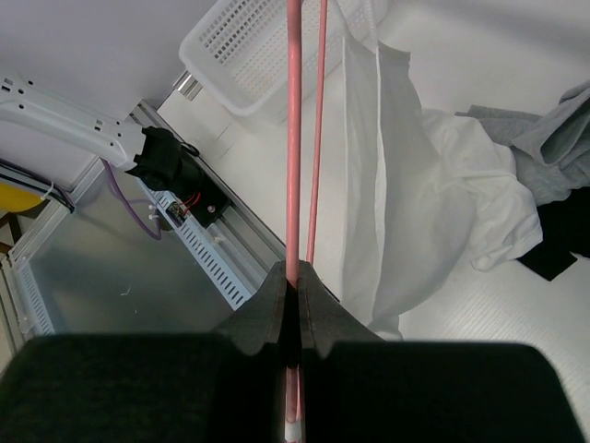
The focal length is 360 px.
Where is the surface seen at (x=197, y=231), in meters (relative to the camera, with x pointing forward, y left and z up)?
(0.650, 0.178, -0.009)

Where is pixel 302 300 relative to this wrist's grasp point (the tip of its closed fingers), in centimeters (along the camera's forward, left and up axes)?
(-4.9, -0.3, -0.3)

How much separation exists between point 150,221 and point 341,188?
1.290ft

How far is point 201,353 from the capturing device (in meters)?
0.033

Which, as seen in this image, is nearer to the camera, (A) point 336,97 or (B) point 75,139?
(B) point 75,139

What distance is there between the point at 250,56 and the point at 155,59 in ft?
0.760

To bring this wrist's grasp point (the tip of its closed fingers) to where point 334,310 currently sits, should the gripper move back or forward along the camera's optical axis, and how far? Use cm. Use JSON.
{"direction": "back", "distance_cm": 5.7}

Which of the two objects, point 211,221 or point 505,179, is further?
point 211,221

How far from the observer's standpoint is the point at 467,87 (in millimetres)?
520

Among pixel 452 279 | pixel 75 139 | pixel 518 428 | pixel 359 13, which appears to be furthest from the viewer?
pixel 359 13

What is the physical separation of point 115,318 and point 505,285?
0.650 meters

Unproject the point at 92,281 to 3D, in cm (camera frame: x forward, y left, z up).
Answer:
(73.4, 41.8, -11.5)

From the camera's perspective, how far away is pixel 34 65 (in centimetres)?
66.3

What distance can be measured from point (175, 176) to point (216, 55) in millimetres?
277

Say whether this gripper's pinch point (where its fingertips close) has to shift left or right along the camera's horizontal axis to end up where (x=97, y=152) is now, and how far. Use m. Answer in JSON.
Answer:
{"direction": "left", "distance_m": 0.286}

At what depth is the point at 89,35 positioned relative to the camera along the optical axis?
2.257 feet

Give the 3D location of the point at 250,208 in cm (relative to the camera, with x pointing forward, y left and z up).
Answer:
(62.0, 7.9, 3.1)

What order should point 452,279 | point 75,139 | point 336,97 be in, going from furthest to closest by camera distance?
point 336,97, point 75,139, point 452,279

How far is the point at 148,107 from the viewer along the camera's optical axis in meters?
0.819

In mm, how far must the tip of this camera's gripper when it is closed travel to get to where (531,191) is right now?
363

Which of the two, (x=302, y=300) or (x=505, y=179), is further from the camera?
(x=505, y=179)

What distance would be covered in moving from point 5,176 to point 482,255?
87.9cm

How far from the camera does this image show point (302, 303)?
98 millimetres

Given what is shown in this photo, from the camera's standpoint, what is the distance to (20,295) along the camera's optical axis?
0.817 m

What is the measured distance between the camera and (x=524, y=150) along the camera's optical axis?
40.2 centimetres

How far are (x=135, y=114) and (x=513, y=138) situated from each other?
2.500 ft

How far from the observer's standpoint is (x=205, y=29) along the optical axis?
2.185ft
